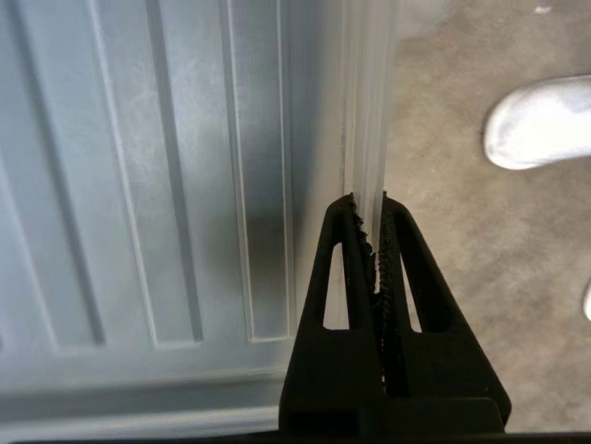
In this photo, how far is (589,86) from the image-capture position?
18.63 inches

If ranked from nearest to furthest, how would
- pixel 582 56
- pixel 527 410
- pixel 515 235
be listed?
pixel 582 56 → pixel 515 235 → pixel 527 410

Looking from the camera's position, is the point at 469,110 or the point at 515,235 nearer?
the point at 469,110

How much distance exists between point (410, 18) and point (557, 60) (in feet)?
0.791

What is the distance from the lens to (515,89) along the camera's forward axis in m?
0.504

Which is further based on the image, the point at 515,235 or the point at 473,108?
the point at 515,235

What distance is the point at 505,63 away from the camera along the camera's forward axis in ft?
1.617

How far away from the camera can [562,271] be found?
0.612m

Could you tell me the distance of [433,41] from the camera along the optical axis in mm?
481

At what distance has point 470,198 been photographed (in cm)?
56.2

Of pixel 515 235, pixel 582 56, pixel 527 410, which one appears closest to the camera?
pixel 582 56

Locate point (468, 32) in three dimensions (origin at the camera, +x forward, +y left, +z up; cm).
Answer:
(47.8, -21.6, 23.7)

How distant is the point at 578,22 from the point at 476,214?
0.910ft

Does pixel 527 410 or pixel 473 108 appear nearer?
pixel 473 108

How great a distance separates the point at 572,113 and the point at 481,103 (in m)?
0.111

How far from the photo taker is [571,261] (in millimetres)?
606

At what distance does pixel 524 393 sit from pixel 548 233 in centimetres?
33.0

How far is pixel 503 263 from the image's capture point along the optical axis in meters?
0.603

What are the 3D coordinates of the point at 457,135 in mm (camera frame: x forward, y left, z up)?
(527, -222, 118)

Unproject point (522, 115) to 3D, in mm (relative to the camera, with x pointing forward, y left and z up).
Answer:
(489, -293, 138)

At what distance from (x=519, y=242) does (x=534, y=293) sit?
0.353ft

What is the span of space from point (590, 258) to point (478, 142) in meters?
0.293

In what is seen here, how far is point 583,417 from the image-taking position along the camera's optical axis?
737 mm
